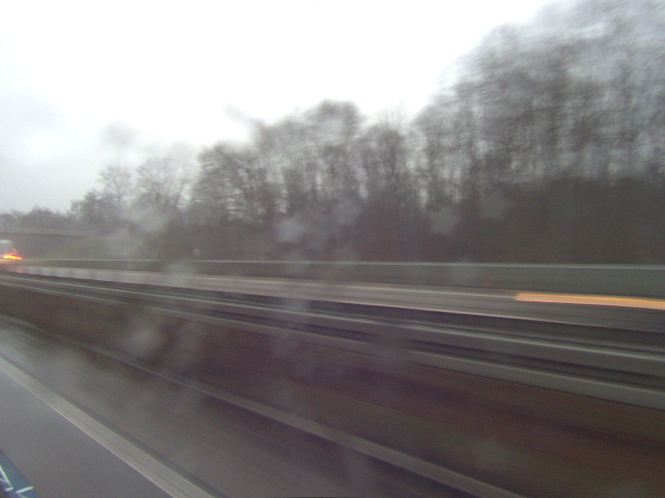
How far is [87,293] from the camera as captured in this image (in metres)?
8.20

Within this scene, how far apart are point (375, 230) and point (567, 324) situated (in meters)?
1.77

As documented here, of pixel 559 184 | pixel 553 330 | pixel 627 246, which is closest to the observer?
pixel 627 246

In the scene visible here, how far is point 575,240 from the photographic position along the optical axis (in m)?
2.98

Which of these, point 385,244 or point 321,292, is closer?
point 385,244

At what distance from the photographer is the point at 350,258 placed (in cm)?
420

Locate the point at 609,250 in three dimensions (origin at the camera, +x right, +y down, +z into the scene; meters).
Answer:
(1.88, 0.01, 2.87)

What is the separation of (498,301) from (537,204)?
1491 inches

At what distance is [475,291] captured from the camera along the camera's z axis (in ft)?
11.4

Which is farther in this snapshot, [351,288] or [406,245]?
[351,288]

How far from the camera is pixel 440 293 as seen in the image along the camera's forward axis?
11.8ft

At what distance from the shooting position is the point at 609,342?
3053 mm

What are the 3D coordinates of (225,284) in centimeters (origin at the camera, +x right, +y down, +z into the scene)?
(-145, 47, 555)

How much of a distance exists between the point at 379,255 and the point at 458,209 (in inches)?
1377

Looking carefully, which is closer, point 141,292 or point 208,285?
point 208,285

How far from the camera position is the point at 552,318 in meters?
3.46

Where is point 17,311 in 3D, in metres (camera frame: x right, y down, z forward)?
(-7.23, 1.40, 9.29)

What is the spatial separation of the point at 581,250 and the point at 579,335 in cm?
68

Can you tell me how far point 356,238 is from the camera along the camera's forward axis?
4147 mm

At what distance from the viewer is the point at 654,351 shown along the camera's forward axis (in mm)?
2873

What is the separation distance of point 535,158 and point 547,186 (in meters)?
5.60

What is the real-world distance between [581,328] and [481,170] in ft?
111

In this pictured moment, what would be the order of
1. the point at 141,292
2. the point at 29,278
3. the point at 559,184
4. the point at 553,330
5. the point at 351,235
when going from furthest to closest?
the point at 559,184 > the point at 29,278 > the point at 141,292 > the point at 351,235 > the point at 553,330
